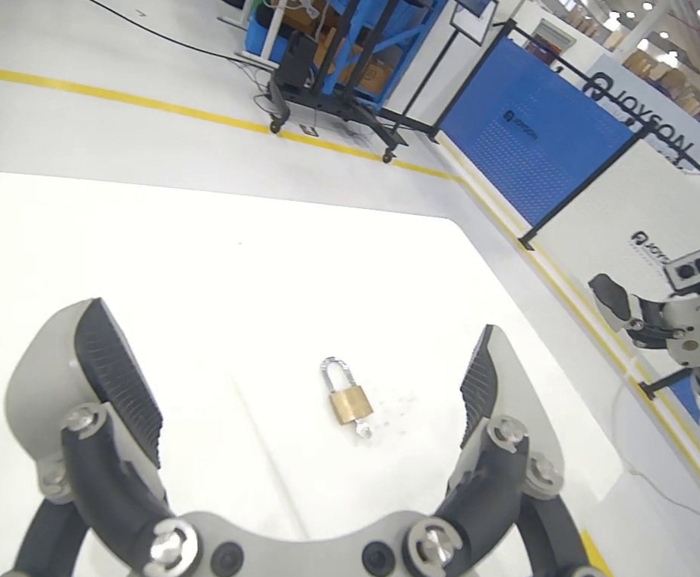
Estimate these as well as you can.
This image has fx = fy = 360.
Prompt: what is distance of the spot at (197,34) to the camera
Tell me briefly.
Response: 8.1 ft.

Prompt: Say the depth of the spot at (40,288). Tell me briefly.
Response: Roughly 0.9 ft from the viewpoint.

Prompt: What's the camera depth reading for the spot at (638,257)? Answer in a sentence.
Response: I'd estimate 8.2 ft.

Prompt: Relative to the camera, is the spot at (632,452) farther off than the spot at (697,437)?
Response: no

